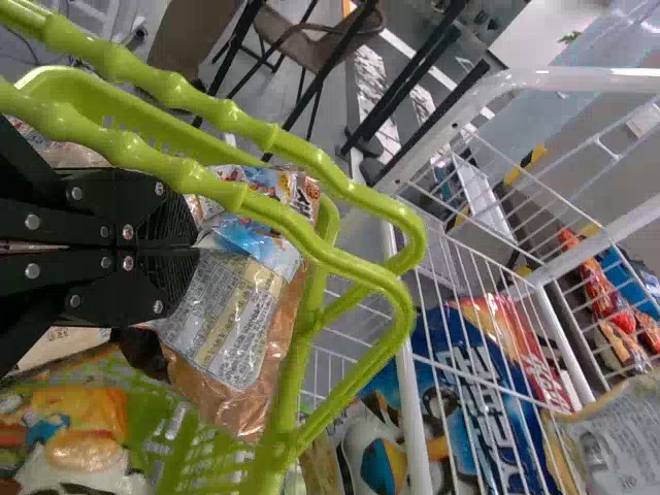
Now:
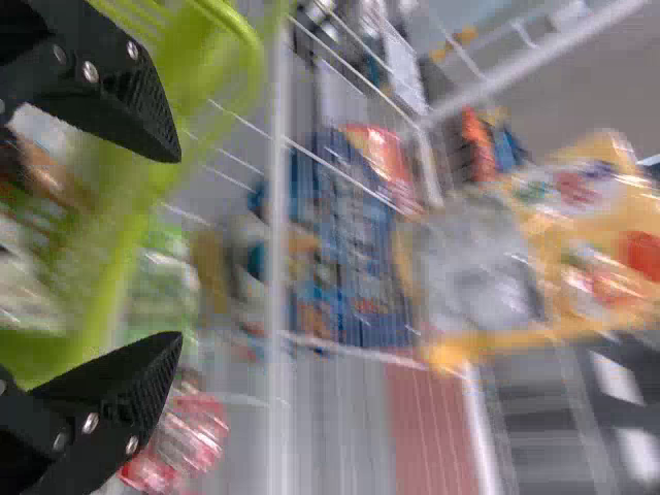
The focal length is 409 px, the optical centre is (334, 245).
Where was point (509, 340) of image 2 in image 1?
out of view
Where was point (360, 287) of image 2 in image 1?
out of view
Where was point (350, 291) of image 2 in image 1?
out of view
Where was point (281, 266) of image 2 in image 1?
out of view
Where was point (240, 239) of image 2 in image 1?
[357, 442]
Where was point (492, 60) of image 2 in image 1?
[574, 176]
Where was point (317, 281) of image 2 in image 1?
out of view
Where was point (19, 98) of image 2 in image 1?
on the gripper
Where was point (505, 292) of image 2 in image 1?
out of view
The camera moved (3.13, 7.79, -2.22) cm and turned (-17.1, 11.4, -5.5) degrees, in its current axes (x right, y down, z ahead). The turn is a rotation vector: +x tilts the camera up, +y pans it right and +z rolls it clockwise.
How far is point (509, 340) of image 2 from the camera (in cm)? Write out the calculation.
Match in image 1: out of view, so can't triangulate
Estimated depth ~ 34.8 cm
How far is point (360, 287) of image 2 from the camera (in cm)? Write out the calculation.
Match in image 1: out of view, so can't triangulate
Estimated depth ~ 43.2 cm
